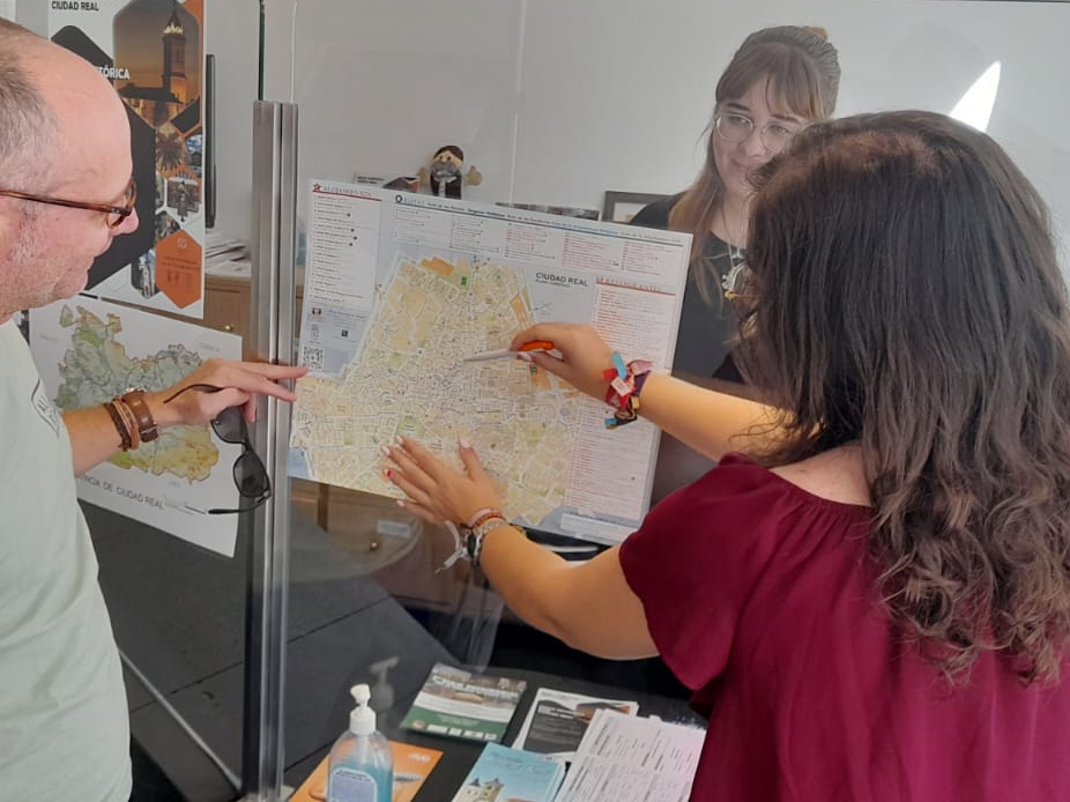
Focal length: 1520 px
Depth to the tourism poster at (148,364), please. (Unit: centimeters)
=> 178.3 centimeters
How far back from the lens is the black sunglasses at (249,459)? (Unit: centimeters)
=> 174.9 centimeters
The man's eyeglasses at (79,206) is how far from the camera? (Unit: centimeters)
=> 130.9 centimeters
